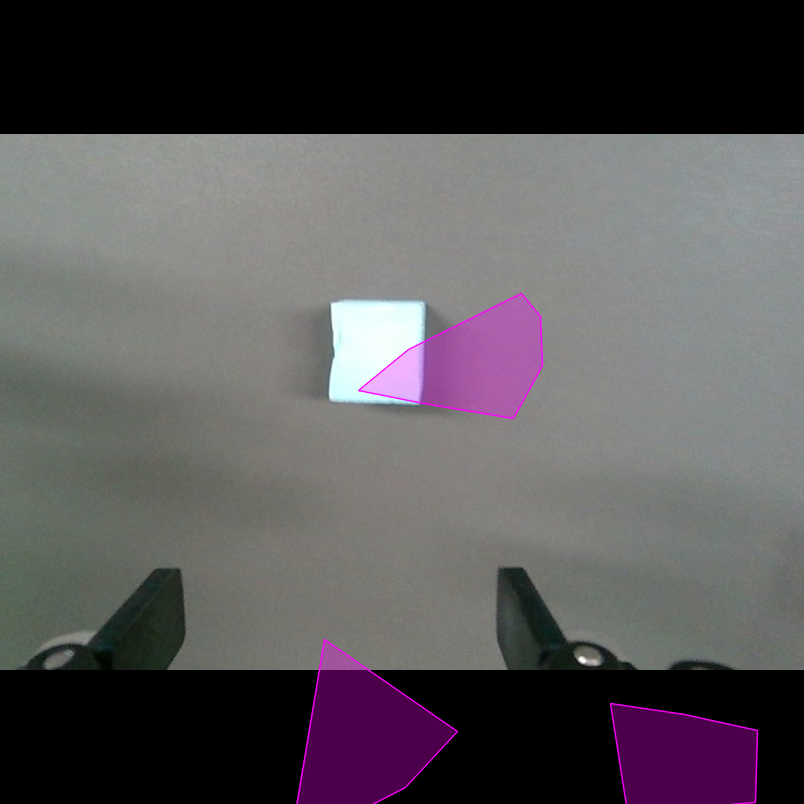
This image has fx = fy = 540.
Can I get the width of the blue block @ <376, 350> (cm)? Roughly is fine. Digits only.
6
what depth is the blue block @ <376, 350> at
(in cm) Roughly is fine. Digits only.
36
